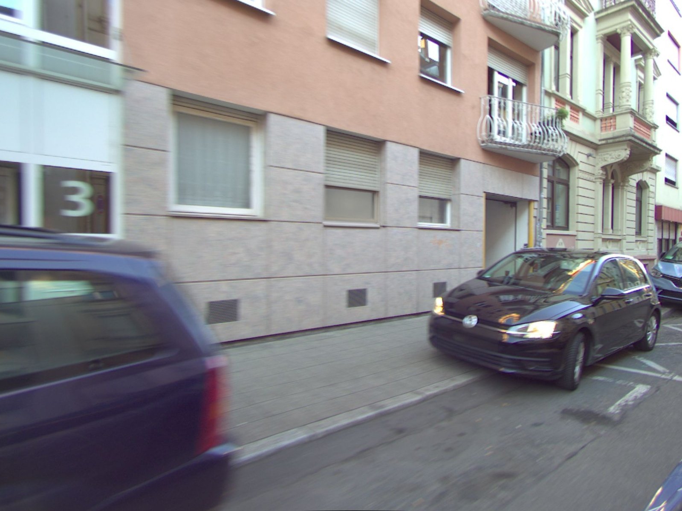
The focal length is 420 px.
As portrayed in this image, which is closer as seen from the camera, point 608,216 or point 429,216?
point 429,216

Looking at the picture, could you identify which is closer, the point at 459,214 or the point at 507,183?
the point at 459,214

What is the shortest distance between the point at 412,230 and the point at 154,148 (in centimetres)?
446

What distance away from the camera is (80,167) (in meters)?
4.50

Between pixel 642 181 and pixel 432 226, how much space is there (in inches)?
555

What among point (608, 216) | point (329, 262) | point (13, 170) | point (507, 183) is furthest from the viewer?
point (608, 216)

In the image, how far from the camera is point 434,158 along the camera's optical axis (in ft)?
27.4

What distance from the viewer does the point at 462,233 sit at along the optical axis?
28.1 ft

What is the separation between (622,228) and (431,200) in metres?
9.91

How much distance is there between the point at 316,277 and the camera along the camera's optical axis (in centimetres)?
634

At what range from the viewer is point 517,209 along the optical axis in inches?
432

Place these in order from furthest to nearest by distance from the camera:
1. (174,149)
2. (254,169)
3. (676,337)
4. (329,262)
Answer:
(676,337), (329,262), (254,169), (174,149)

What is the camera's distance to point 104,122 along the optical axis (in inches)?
184

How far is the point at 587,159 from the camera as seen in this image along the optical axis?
41.5ft

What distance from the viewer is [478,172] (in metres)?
8.93

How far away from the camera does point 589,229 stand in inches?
507

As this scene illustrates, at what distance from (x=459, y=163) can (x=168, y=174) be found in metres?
5.76

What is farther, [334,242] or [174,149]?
[334,242]

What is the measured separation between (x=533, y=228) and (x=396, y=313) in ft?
17.6

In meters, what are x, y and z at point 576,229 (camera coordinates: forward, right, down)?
(12.33, 7.00, -0.75)

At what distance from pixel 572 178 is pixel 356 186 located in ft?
28.8

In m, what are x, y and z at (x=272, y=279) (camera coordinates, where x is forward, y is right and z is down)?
(5.89, -0.94, 0.32)

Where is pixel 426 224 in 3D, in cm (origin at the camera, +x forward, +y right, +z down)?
(787, 160, -56)
